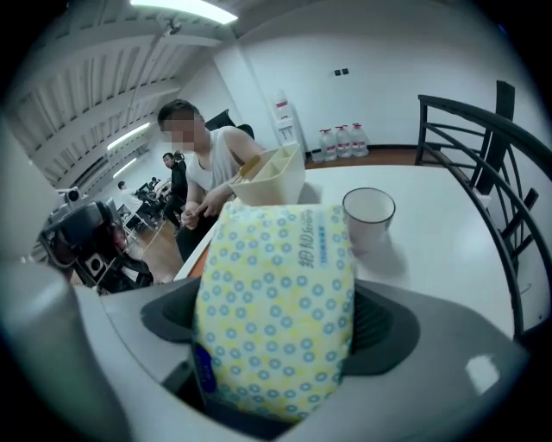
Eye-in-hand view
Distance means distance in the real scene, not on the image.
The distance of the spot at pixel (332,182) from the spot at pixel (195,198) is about seven hundred twenty-two millimetres.
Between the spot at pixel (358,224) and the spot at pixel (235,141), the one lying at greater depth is the spot at pixel (235,141).
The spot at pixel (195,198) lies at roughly six hundred ninety-two millimetres from the camera.
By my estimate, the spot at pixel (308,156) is two thousand two hundred seventy-three millimetres from the camera.
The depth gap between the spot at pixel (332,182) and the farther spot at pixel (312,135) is one thousand five hundred ninety-five millimetres.
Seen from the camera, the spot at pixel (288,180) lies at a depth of two hundred ninety millimetres.
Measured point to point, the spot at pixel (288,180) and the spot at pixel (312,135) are two thousand two hundred forty-five millimetres apart.
